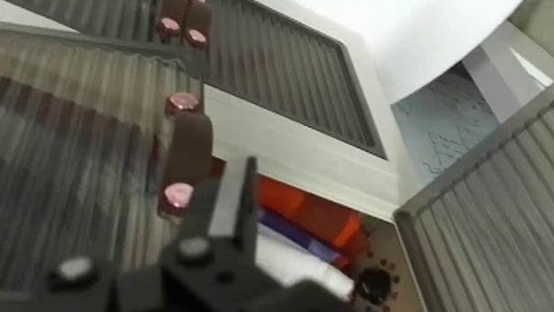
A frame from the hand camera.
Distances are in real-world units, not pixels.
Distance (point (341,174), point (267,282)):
41 centimeters
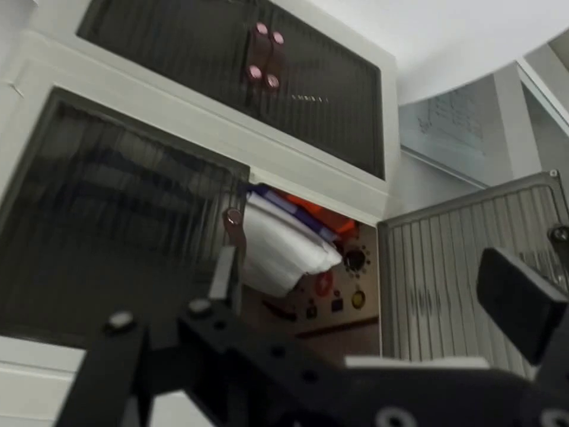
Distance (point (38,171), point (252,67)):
27 centimeters
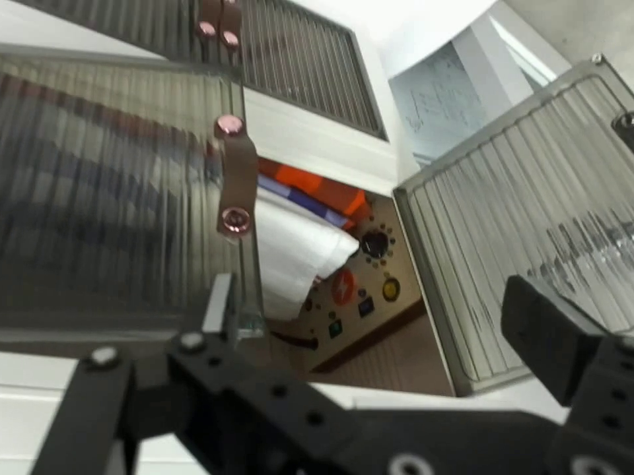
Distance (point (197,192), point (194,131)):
6 centimeters
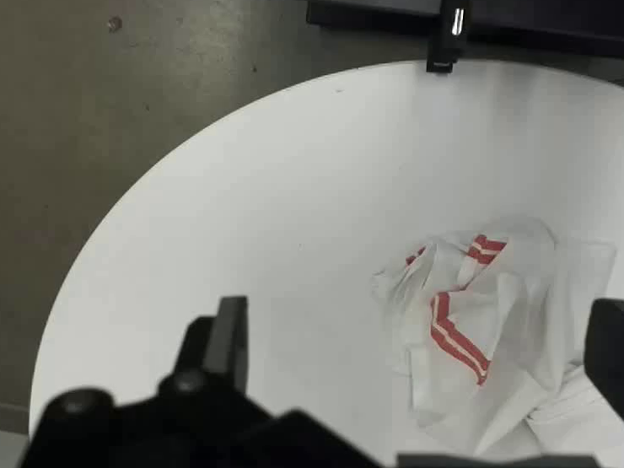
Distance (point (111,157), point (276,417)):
146 centimeters
